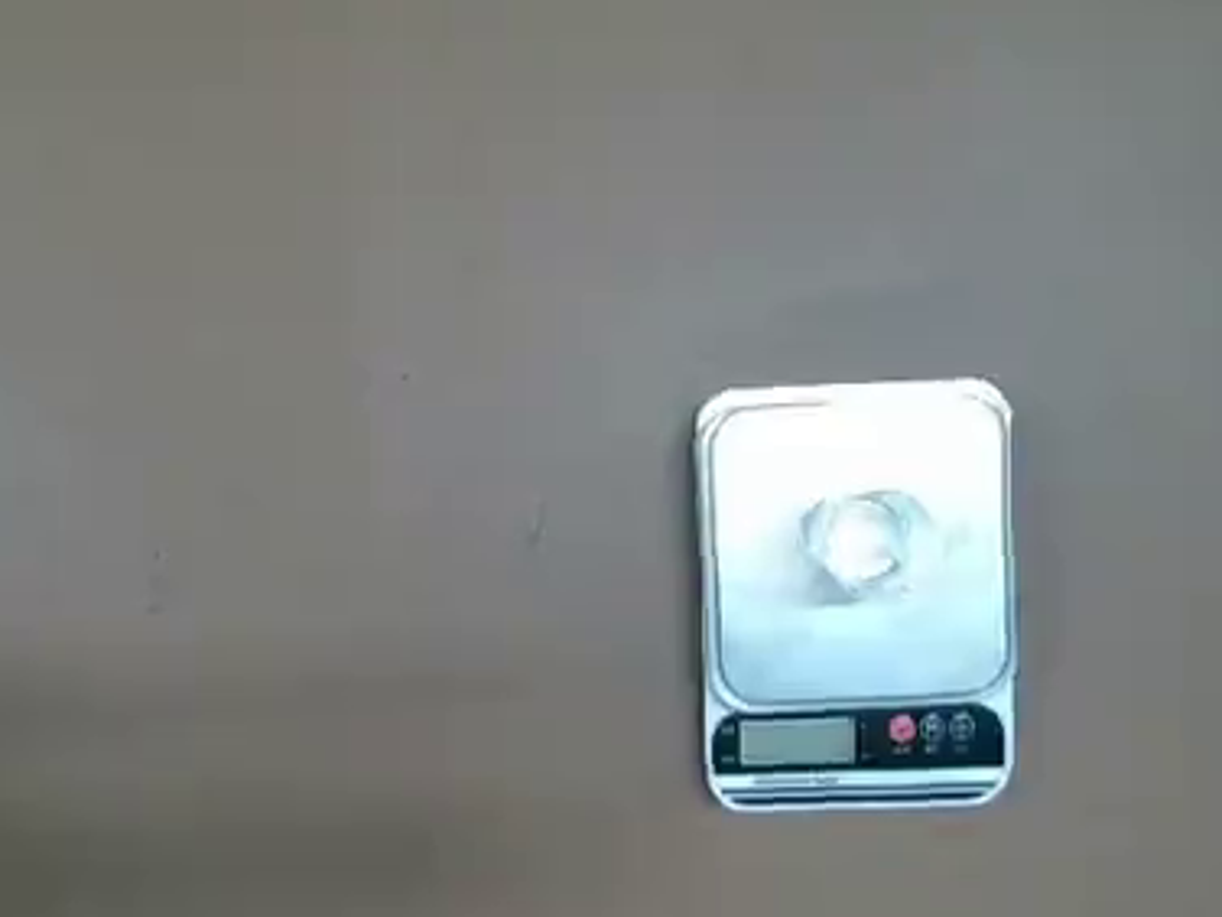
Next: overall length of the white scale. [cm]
20.0
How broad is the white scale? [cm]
14.3
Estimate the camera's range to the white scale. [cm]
58.4
